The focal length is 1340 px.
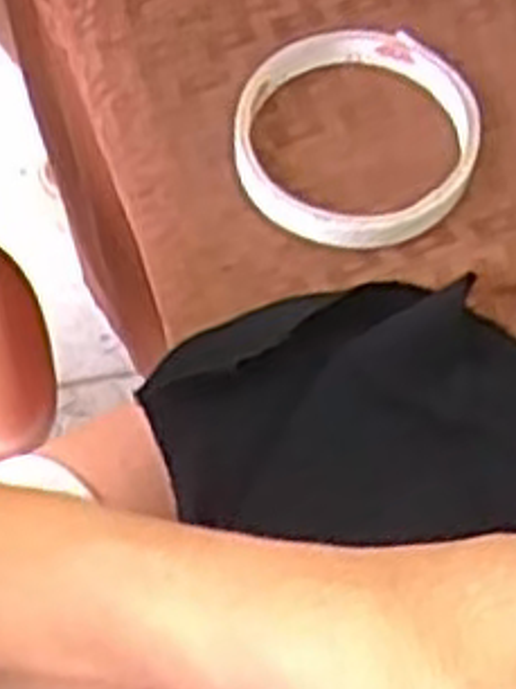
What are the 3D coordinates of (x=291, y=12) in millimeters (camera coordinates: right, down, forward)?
(12, -123, 522)

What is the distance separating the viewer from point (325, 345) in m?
0.43

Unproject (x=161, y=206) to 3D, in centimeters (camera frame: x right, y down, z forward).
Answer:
(-3.4, -4.8, 48.1)

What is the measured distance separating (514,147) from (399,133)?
0.134ft

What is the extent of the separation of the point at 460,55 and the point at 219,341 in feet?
0.50

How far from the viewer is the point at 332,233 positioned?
46.2cm

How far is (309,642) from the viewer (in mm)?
236

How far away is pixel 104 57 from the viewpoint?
0.51m

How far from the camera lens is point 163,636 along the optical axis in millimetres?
249

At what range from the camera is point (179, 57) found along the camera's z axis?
1.652 feet

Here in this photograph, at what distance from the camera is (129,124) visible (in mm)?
500

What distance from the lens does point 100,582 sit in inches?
10.04

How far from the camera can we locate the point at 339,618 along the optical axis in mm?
238

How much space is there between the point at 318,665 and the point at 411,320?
21.8 centimetres

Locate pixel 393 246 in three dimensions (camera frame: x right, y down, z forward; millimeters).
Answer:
(46, -32, 465)

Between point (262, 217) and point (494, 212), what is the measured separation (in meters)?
0.08

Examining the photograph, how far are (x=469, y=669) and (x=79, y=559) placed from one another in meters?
0.08

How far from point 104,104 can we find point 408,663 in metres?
0.33
